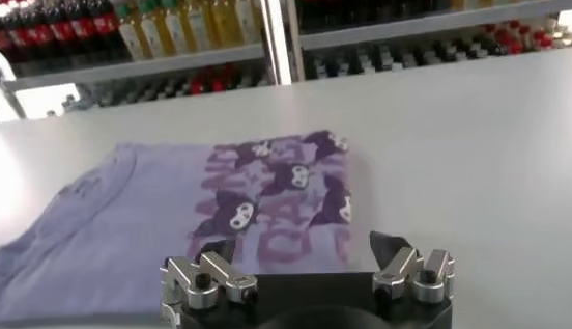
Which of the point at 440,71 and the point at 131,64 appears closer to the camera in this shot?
the point at 440,71

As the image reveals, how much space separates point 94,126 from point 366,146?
40.4 centimetres

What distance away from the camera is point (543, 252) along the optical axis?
0.718 ft

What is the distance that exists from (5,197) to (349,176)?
38.9 centimetres

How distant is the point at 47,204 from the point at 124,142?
10.6 cm

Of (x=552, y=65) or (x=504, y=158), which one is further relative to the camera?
(x=552, y=65)

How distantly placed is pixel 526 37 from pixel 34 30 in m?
1.476

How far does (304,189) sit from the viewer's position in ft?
0.855

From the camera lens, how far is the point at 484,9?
0.892 m

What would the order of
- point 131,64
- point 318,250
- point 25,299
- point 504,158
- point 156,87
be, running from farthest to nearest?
point 156,87 → point 131,64 → point 504,158 → point 25,299 → point 318,250

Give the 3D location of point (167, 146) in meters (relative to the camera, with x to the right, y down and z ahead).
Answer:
(-0.132, -0.019, 0.387)

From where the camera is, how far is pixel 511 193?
266 mm

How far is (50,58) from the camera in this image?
110.3cm

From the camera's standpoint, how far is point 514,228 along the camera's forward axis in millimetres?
239

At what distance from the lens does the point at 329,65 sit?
119.5cm

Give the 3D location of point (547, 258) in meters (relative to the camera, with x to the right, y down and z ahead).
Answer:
(0.169, 0.061, 0.214)

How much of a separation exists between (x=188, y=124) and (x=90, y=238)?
20.4 centimetres

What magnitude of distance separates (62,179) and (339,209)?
0.344 m

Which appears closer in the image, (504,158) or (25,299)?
(25,299)

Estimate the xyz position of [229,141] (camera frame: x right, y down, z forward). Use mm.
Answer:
(-67, -27, 412)

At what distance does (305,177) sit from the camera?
0.268m

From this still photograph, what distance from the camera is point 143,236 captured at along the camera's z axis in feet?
0.983

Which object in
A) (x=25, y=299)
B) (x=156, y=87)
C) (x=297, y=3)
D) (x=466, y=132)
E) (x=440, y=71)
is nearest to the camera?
(x=25, y=299)
